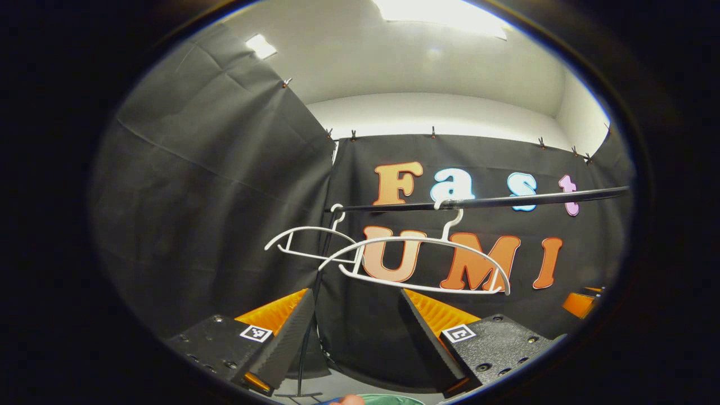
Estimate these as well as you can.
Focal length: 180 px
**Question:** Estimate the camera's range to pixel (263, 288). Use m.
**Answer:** About 0.404 m

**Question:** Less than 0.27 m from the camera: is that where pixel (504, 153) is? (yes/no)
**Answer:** No

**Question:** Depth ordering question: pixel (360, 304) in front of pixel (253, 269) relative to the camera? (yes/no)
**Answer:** No

